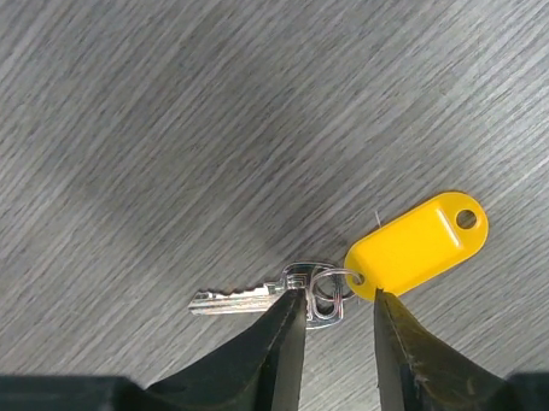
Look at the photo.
(1) If the yellow tag @ <444, 230> were moved to the other side of the silver key @ <257, 299>, which way would it travel in the picture, left or right?
Solution: left
(2) In pixel coordinates with the origin at the top-left and y increasing downward, which has the larger y value: the silver key @ <257, 299> or the yellow tag @ <444, 230>?
Solution: the silver key
(3) If this photo were flipped top to bottom, would the yellow tag @ <444, 230> appear to the right or left of the silver key @ <257, 299>?
Solution: right
(4) Counting pixel rows from the top of the image, which of the yellow tag @ <444, 230> or the silver key @ <257, 299> has the higher row index?
Solution: the silver key
